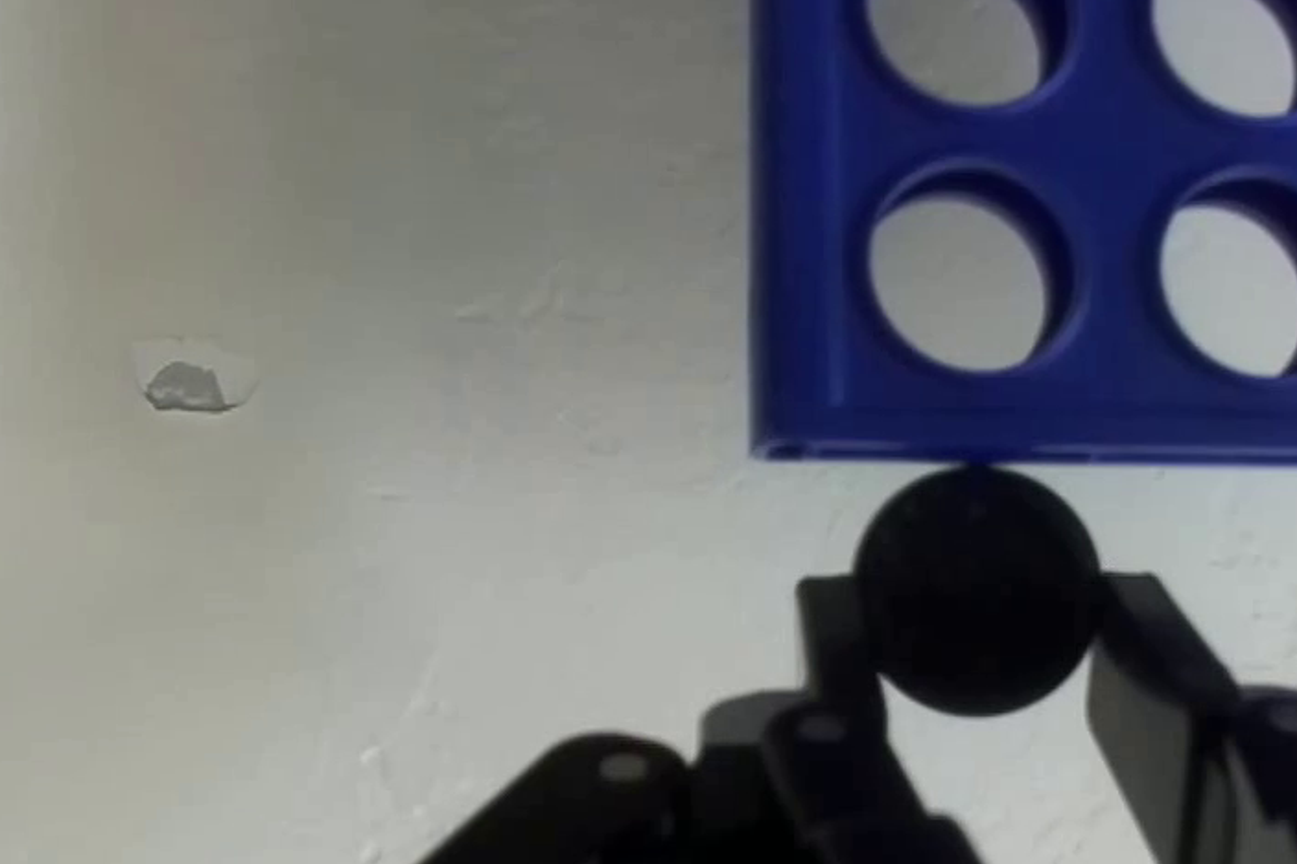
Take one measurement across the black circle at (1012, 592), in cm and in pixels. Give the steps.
Actual span: about 2.8 cm
Edges: (861, 592), (1095, 592)
Apparent span = 1095 - 861 = 234 px
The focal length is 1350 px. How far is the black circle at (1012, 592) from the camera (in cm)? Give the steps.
Depth = focal length * actual span / apparent span = 1350 * 2.8 / 234 = 16.2 cm
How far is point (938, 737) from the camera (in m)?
0.270
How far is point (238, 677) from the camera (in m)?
0.226
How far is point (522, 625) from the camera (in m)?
0.241
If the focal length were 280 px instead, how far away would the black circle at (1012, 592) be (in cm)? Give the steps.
Depth = focal length * actual span / apparent span = 280 * 2.8 / 234 = 3.4 cm
